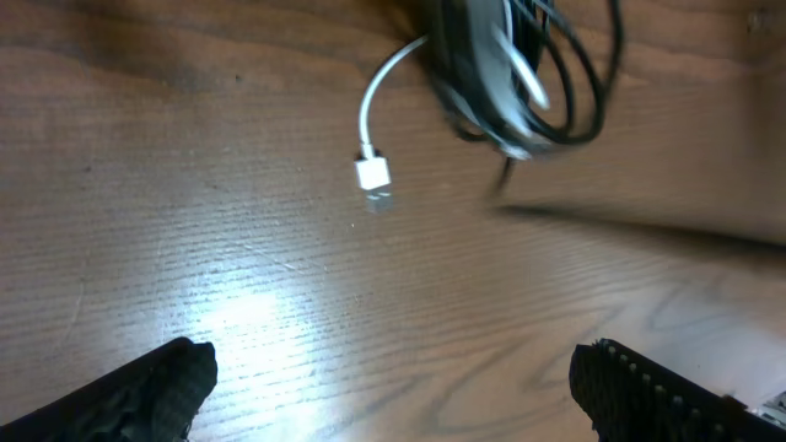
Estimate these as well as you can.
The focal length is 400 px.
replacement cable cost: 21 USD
**Question:** Determine how far the end effector tips are from the white plug seen at column 375, row 174.
**Answer:** 12.4 cm

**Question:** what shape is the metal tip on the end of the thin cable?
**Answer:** flat and rectangular

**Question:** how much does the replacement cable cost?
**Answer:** 21 USD

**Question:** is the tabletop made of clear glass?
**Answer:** No, the tabletop has a brown wood grain surface.

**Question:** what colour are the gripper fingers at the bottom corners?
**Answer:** The gripper fingers are black.

